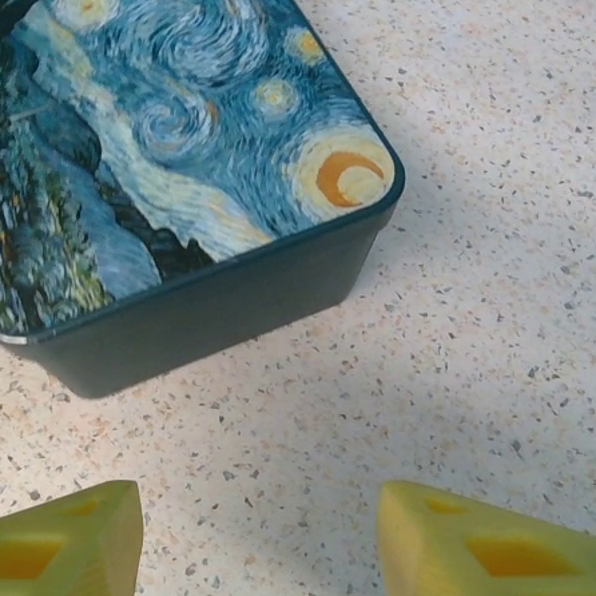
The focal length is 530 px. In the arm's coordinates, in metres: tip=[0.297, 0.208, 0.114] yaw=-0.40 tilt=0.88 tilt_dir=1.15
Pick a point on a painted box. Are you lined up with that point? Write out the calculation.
Painted box: pixel (171, 181)
Spot straight below the gripper: (250, 527)
Offset right in the picture ≈ -0.024 m
Offset up in the picture ≈ 0.092 m
Picture right, in the arm's axes = (cos(yaw), sin(yaw)) = (cos(-0.40), sin(-0.40)) = (0.921, -0.389)
Picture up, in the arm's axes = (-sin(yaw), cos(yaw)) = (0.389, 0.921)
Move = offset right × picture right + offset up × picture up = -0.024 × (0.921, -0.389) + 0.092 × (0.389, 0.921) = (0.014, 0.094) m
New position = tip + move = (0.297, 0.208) + (0.014, 0.094) = (0.311, 0.302) m
Length of the move = √(0.014² + 0.094²) = 0.095 m
Lined up (within 0.02 m)? 0.095 ≥ 0.02, so no
